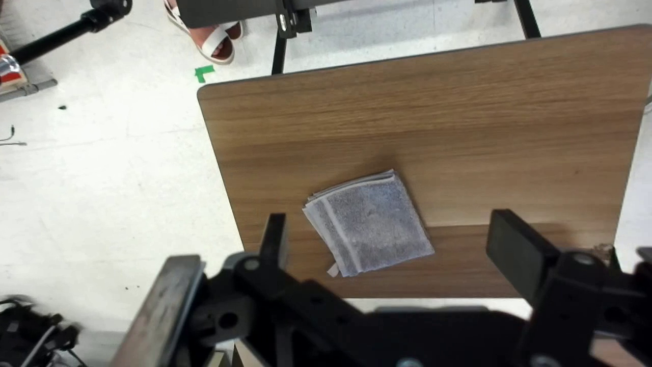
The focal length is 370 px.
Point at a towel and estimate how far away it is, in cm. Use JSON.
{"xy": [374, 225], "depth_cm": 61.0}
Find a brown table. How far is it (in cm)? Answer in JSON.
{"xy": [458, 127], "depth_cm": 54.7}
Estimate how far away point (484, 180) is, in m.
0.579
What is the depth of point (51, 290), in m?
2.062
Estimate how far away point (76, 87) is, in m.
1.424
